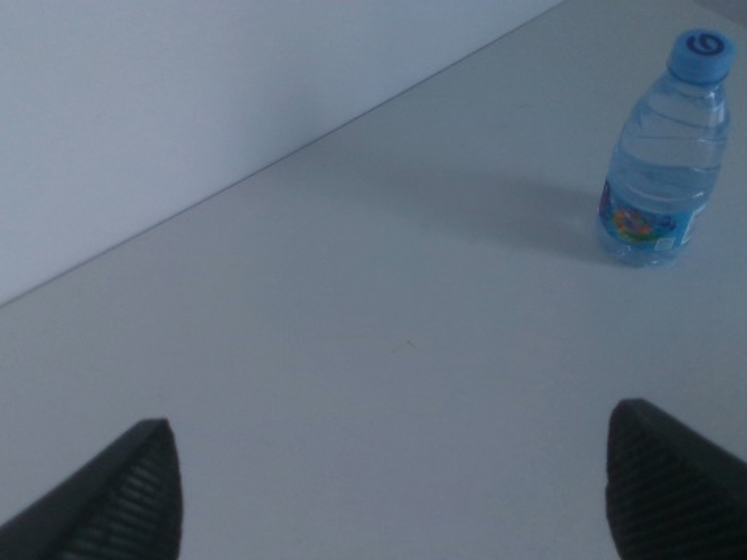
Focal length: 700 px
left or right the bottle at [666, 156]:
right
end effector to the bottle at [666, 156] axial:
317 mm
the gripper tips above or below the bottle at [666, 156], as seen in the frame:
below
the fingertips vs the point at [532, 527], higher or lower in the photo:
higher
